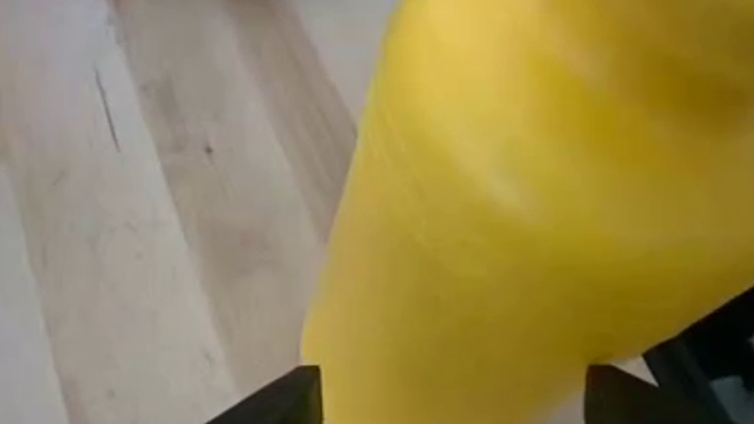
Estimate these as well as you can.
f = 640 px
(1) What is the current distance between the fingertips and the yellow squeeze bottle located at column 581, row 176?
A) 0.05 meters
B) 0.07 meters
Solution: A
